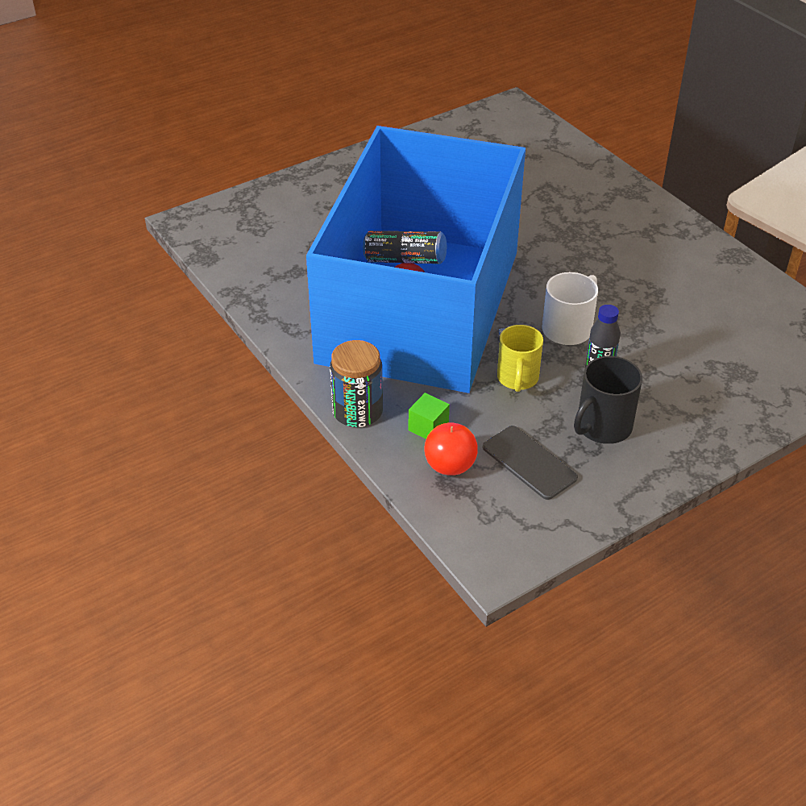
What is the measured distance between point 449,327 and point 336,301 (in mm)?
179

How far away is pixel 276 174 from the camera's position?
2310 mm

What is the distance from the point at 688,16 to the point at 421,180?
271.6 cm

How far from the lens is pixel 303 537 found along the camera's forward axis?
102.06 inches

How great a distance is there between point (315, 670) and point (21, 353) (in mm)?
1243

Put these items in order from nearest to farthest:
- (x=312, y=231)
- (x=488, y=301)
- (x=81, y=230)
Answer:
(x=488, y=301) < (x=312, y=231) < (x=81, y=230)

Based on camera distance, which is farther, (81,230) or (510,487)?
(81,230)

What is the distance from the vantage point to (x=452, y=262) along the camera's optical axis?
2.105m

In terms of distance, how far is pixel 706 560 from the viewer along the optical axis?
2547 mm

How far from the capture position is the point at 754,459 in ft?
5.798

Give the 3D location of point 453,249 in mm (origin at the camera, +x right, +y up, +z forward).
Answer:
(91, 278, 2133)

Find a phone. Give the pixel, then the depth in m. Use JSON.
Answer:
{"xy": [529, 462], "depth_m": 1.751}

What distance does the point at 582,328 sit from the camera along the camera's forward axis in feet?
6.335

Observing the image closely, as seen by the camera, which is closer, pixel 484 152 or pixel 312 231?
pixel 484 152

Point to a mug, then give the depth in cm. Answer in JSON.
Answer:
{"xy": [606, 409], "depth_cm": 173.9}

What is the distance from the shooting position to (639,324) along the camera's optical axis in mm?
1989

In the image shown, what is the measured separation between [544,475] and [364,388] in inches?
11.64

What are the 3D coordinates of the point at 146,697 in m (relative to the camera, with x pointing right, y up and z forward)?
(-0.503, -0.577, 2.304)

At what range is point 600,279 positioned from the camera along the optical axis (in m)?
2.076
